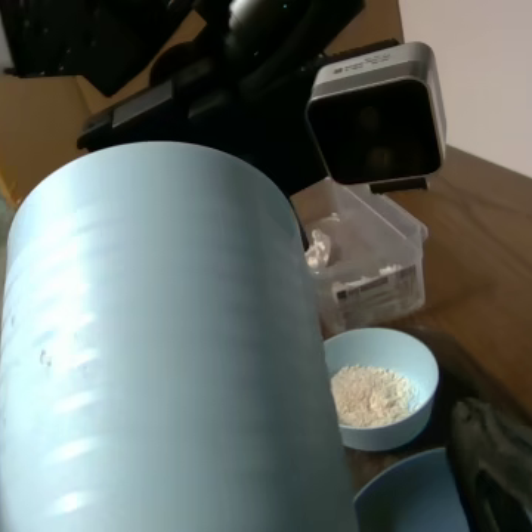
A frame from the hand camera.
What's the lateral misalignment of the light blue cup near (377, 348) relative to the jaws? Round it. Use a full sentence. The arm's lateral step to align the jaws with the light blue cup near (377, 348) is 16 centimetres right.
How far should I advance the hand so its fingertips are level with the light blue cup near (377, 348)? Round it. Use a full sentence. The fingertips would draw level with the light blue cup near (377, 348) after a forward move of 32 centimetres.
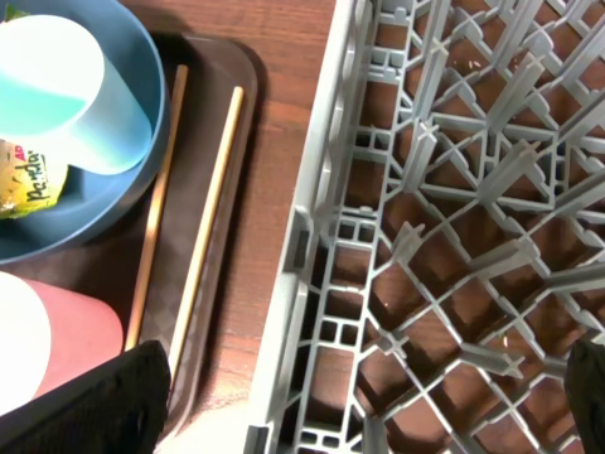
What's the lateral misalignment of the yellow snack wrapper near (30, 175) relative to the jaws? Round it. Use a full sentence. The arm's lateral step to align the jaws with the yellow snack wrapper near (30, 175) is 23 centimetres left.
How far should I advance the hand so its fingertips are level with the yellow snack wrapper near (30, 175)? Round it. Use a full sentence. The fingertips would draw level with the yellow snack wrapper near (30, 175) after a forward move of 20 centimetres.
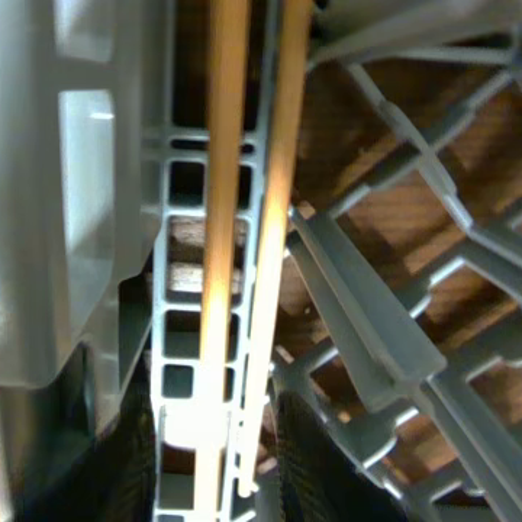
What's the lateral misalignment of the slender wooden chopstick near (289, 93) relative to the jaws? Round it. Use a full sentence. The arm's lateral step to align the jaws with the slender wooden chopstick near (289, 93) is 2 centimetres right.
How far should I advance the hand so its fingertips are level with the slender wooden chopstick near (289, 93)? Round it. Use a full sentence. The fingertips would draw level with the slender wooden chopstick near (289, 93) after a forward move of 5 centimetres.
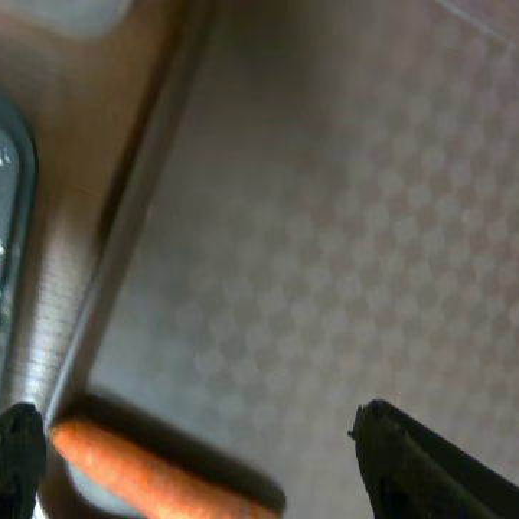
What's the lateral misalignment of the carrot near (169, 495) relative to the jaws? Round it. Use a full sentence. The arm's lateral step to align the jaws with the carrot near (169, 495) is 1 centimetre left.
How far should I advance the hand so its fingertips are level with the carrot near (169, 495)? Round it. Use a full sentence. The fingertips would draw level with the carrot near (169, 495) after a forward move of 6 centimetres.
